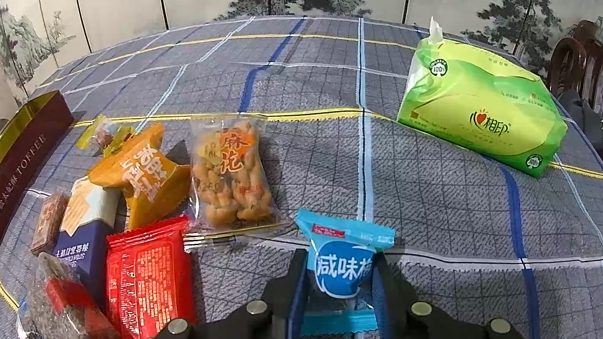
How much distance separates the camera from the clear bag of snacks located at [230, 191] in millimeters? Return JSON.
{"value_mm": 129}

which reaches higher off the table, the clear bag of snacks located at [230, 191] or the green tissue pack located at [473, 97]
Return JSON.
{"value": "green tissue pack"}

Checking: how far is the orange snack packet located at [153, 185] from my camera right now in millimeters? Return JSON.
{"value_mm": 124}

